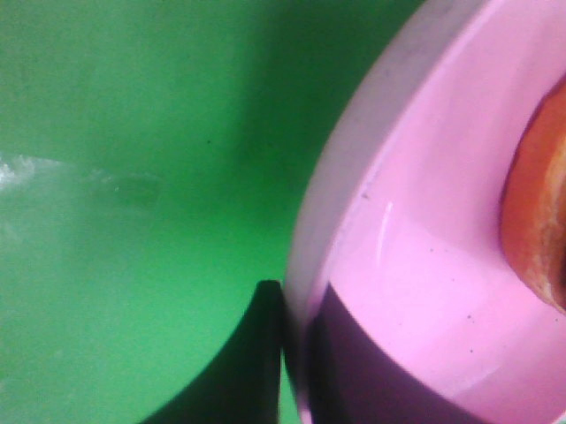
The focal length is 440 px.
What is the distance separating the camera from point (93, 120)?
0.142 m

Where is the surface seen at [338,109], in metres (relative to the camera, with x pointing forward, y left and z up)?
(0.167, -0.021, 0.032)

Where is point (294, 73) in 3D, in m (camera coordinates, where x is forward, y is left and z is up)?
(0.156, -0.004, 0.043)

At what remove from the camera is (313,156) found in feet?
0.562

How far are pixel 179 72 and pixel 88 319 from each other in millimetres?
100

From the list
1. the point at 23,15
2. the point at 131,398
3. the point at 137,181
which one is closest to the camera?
the point at 23,15

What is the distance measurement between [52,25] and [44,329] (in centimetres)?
10.9

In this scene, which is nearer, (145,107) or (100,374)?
(145,107)

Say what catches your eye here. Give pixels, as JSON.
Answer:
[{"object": "round pink plate", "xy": [416, 248]}, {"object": "burger", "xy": [534, 213]}]

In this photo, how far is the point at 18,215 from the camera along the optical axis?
5.78 inches

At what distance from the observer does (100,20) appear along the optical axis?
0.431 ft

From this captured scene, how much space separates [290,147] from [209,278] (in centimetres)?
6.3

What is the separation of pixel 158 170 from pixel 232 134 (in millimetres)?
29

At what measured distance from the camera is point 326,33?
0.504 feet

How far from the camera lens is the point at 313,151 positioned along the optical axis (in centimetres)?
17.0

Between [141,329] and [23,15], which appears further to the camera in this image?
[141,329]

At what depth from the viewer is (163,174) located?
15.6cm

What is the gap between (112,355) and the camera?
181 mm
